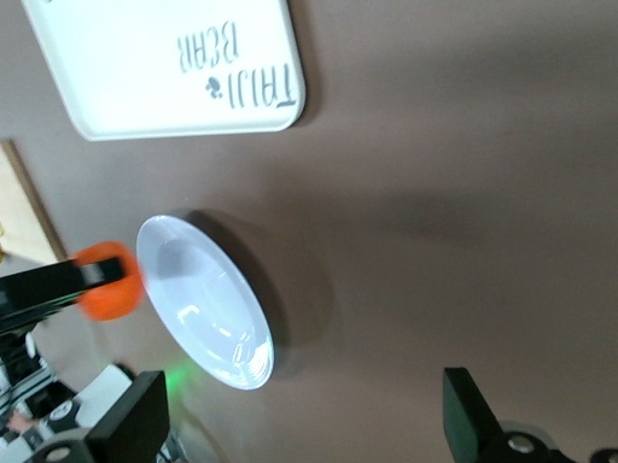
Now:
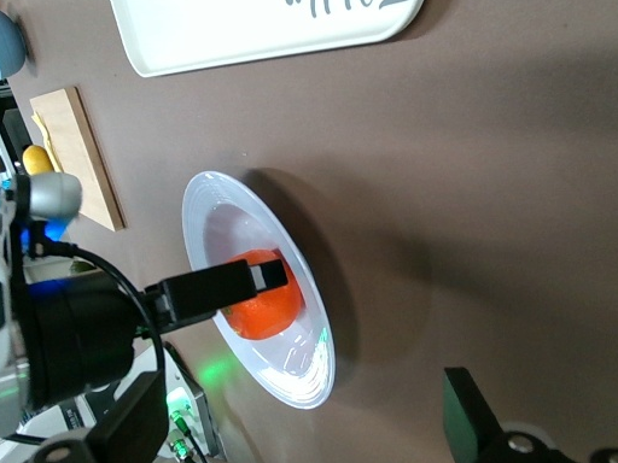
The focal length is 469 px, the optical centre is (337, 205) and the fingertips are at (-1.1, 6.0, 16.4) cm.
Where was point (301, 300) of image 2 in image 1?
[242, 305]
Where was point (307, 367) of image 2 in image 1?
[252, 356]
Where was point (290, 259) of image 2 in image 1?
[229, 274]
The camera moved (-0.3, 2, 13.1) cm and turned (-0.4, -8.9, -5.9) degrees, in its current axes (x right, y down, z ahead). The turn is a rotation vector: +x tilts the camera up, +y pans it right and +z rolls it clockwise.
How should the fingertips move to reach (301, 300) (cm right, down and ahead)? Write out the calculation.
Match in image 1: (242, 305)
Lens distortion: small
Without the rotation = (242, 305) rotated by (0.4, 8.9, 5.9) degrees = (307, 293)
Parallax in y = 293 - 300 = -7 px, too small to triangulate
Estimated depth ~ 38.0 cm
Right of the camera = (x - centre x) * depth / focal length = (301 - 337) * 38.0 / 469 = -2.9 cm
Down from the camera = (y - centre y) * depth / focal length = (300 - 205) * 38.0 / 469 = 7.7 cm
From the fingertips = (right, down, depth) - fingertips = (-2.9, 7.7, 38.0) - (-1.1, 6.0, 16.4) = (-1.8, 1.7, 21.6) cm
Would the fingertips close on that exact spot? no
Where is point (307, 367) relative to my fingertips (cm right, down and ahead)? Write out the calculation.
Match in image 1: (252, 356)
Lens distortion: small
Without the rotation = (252, 356) rotated by (0.4, 8.9, 5.9) degrees = (311, 344)
Parallax in y = 344 - 367 = -23 px
Pixels from centre = 344 - 205 = 139 px
Depth = (focal length * move down - pixels from centre * move ahead) / parallax = (469 * 2 - 139 * 13.1) / (-23) = (938 - 1820.9) / (-23) = -882.9 / (-23) = 38.4 cm
Right of the camera = (x - centre x) * depth / focal length = (307 - 337) * 38.4 / 469 = -2.5 cm
Down from the camera = (y - centre y) * depth / focal length = (367 - 205) * 38.4 / 469 = 13.3 cm
From the fingertips = (right, down, depth) - fingertips = (-2.5, 13.3, 38.4) - (-1.1, 6.0, 16.4) = (-1.4, 7.3, 22.0) cm
Would the fingertips close on that exact spot? no
